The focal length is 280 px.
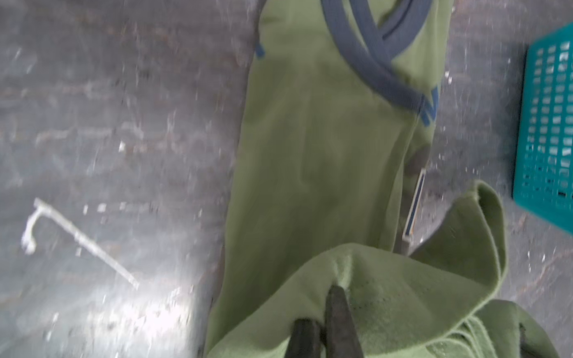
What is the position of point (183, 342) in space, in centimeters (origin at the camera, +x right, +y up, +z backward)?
(-6.7, -10.1, -20.7)

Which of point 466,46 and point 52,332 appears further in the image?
point 466,46

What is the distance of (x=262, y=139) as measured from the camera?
0.199 meters

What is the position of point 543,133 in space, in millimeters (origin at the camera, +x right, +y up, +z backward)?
(290, 47, -271)

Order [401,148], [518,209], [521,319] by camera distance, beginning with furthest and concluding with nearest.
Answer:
[518,209]
[401,148]
[521,319]

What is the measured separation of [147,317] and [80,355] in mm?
35

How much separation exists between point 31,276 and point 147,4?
15.1 centimetres

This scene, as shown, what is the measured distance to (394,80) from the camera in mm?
224

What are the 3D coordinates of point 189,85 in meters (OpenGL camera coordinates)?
(-0.059, 0.055, -0.178)

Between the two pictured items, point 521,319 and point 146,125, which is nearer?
point 521,319

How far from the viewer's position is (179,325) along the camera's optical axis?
0.667 feet

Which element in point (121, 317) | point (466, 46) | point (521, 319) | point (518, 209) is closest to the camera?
point (521, 319)

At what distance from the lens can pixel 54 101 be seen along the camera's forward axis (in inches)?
6.27

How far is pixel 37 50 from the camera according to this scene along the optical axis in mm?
153

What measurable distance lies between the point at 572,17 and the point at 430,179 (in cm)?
33.8

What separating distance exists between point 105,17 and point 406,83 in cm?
21.9

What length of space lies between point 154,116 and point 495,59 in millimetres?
342

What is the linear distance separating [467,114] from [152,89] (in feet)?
0.958

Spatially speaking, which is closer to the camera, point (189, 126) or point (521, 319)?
point (521, 319)

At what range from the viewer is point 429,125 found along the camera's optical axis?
0.246 metres

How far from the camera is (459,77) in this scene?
258mm

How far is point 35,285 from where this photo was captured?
0.173 meters

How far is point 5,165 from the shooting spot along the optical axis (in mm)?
159
